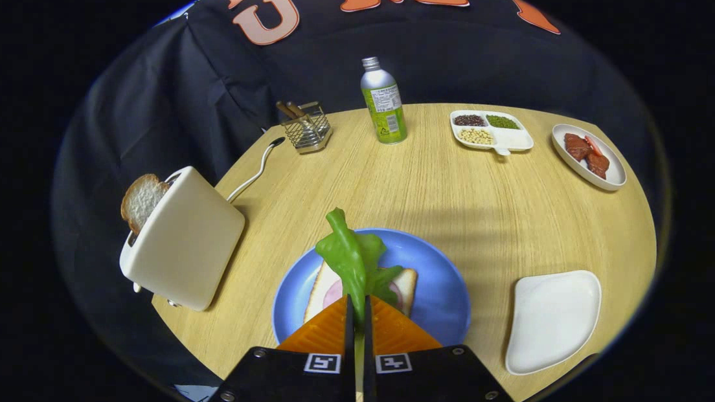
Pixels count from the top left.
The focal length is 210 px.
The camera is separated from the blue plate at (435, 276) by 19.3 centimeters.
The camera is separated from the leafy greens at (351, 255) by 15.8 centimeters.
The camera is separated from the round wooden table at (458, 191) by 28.3 centimeters.
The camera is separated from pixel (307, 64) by 60.1 centimeters.
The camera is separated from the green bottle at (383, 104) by 33.6 centimeters.
